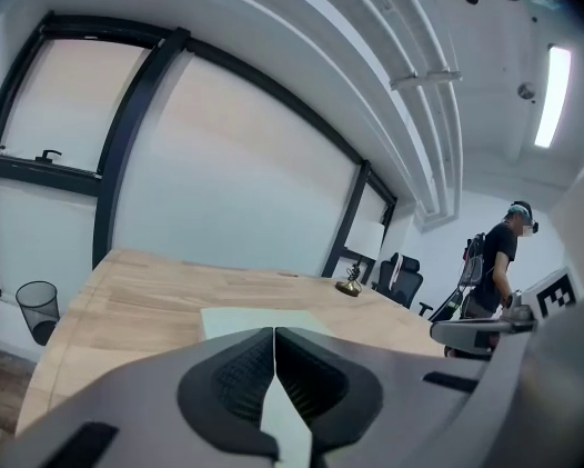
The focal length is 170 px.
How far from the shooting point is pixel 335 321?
1.543 feet

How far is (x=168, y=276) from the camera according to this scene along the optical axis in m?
0.35

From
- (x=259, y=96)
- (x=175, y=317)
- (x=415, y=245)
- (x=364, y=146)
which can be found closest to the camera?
(x=175, y=317)

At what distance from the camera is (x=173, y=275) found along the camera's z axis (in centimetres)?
37.1

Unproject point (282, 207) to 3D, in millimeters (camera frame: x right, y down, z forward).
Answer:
(-62, -181, 1129)

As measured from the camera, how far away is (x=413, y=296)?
63.56 inches

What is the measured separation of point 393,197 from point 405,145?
81.8 cm

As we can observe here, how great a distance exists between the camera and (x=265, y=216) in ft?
3.50

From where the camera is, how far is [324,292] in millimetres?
696

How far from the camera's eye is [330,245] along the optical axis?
1526 millimetres

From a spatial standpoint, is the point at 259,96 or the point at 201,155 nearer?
the point at 201,155

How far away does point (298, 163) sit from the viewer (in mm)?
1121

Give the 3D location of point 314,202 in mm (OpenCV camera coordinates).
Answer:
(176, -240, 1291)

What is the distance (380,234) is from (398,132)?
105.3 centimetres

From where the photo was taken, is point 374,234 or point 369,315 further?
point 374,234

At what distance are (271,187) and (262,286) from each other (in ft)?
2.28

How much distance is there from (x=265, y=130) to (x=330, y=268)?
1229mm

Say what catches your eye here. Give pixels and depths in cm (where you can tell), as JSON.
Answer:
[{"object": "person", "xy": [495, 264]}, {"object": "folder", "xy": [250, 321], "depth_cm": 24.1}]
